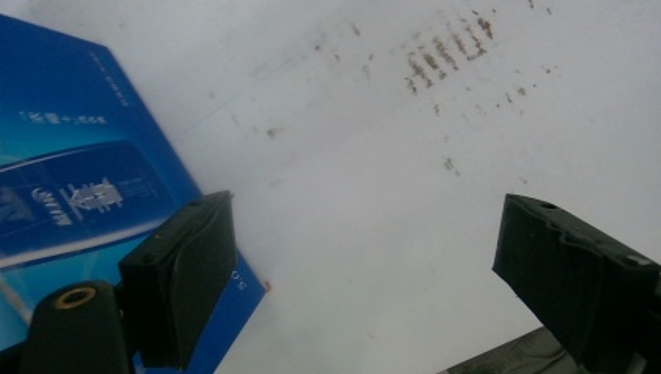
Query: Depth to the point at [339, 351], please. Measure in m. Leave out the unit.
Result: 0.307
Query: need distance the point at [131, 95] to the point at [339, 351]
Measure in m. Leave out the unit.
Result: 0.281
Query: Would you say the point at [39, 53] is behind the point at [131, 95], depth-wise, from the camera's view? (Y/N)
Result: N
